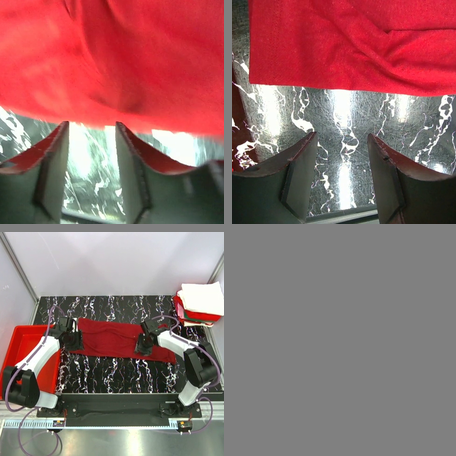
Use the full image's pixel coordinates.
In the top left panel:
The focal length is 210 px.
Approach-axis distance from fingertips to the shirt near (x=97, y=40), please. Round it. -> Roughly 4 cm ahead of the tips.
